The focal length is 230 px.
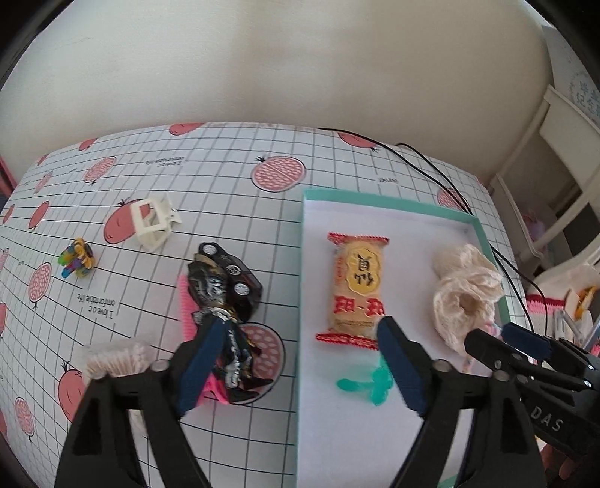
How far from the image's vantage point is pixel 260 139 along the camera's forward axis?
0.302 m

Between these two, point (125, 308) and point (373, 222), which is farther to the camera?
point (373, 222)

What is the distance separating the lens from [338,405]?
151 mm

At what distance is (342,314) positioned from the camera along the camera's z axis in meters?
0.164

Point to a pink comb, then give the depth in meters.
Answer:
(186,311), 0.157 meters

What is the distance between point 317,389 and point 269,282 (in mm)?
100

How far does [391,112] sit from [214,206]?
1.158 feet

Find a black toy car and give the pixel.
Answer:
[236,280]

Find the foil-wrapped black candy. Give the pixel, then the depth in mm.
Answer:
(211, 289), 145 mm

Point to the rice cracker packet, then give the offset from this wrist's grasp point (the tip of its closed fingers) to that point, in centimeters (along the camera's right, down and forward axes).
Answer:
(356, 285), offset (4.5, -1.4, 4.2)

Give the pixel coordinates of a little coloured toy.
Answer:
[78, 258]

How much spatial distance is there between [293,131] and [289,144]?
34mm

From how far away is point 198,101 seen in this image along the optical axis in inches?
13.59

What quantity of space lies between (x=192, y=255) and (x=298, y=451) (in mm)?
191

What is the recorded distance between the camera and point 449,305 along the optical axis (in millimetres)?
177

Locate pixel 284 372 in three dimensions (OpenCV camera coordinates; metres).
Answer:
(-0.011, 0.090, 0.165)

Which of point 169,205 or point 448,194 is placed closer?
point 169,205

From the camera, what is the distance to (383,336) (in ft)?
0.314

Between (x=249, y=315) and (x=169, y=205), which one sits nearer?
(x=249, y=315)

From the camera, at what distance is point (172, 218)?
0.697 ft

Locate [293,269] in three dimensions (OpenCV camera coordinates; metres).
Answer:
(-0.005, 0.011, 0.209)

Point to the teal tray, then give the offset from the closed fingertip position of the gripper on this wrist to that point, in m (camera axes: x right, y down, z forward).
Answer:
(303,262), offset (0.004, -0.031, 0.064)

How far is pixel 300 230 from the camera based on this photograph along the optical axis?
9.05 inches
